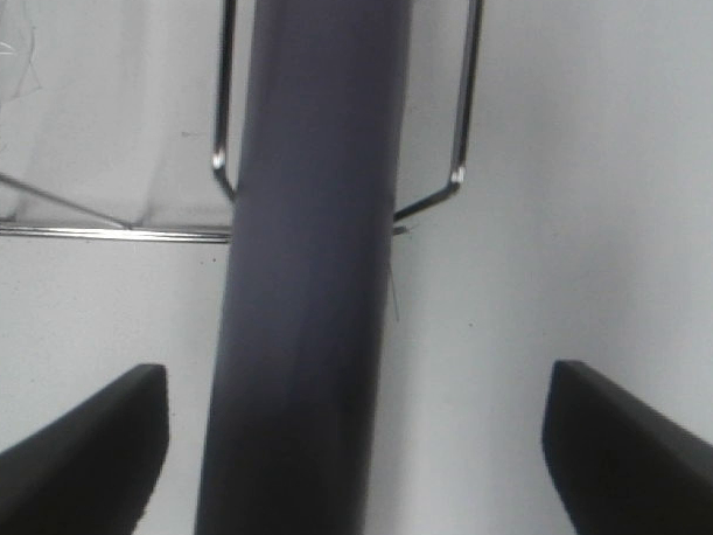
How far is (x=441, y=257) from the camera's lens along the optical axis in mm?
214

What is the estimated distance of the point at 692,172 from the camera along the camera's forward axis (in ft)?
0.74

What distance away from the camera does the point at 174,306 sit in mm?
202

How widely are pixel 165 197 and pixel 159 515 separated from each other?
10.9 centimetres

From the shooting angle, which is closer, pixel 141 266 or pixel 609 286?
pixel 141 266

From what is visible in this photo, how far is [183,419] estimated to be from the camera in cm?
20.4

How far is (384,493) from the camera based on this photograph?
214 millimetres

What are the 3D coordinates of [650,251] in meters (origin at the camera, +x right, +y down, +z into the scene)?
(0.112, -0.006, 0.224)

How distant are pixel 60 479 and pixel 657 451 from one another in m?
0.08

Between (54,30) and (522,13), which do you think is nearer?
(54,30)

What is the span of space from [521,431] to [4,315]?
18.5 cm

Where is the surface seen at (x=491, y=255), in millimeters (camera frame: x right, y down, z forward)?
(50, -5, 217)

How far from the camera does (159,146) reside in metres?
0.20

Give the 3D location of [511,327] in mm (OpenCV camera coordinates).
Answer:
(58, 22, 218)

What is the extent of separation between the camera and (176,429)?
204 millimetres

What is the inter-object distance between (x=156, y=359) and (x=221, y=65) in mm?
103

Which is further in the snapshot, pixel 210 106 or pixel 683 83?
pixel 683 83

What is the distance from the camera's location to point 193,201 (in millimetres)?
202

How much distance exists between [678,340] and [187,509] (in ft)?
0.63

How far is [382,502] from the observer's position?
0.702ft

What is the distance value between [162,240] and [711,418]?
0.22m
